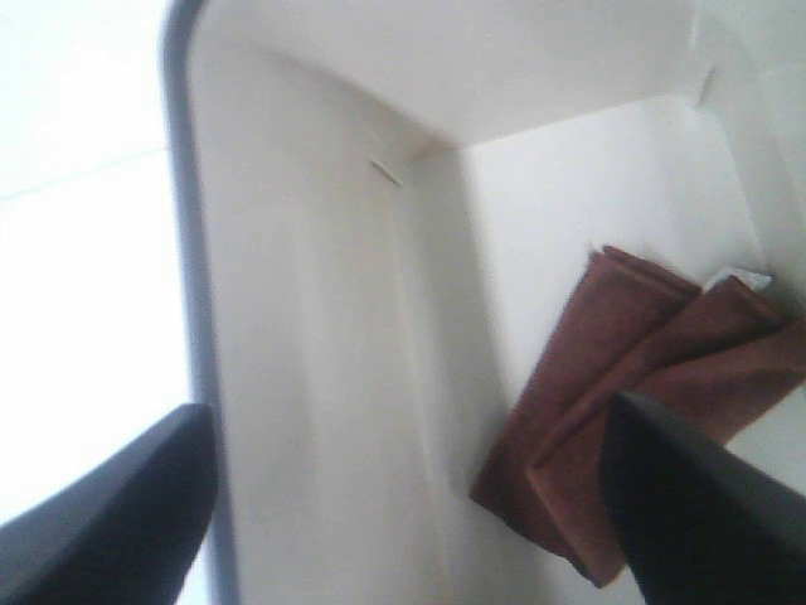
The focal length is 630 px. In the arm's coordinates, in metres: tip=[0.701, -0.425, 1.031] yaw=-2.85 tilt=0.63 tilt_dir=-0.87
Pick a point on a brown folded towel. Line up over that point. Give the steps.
Brown folded towel: at (573, 468)
Going straight down, the gripper lands at: (517, 423)
Error right in the picture ≈ 0.030 m
Error up in the picture ≈ -0.024 m
Picture right, in the arm's axes = (cos(yaw), sin(yaw)) = (cos(-2.85), sin(-2.85)) = (-0.958, -0.287)
Picture up, in the arm's axes = (-sin(yaw), cos(yaw)) = (0.287, -0.958)
Move = error right · picture right + error up · picture up = 0.030 · (-0.958, -0.287) + (-0.024) · (0.287, -0.958) = (-0.036, 0.014) m
Target = tip + move = (0.701, -0.425) + (-0.036, 0.014) = (0.665, -0.411) m
Distance to move = √((-0.036)² + 0.014²) = 0.039 m
Lined up before the move (within 0.02 m)? 0.039 ≥ 0.02, so no
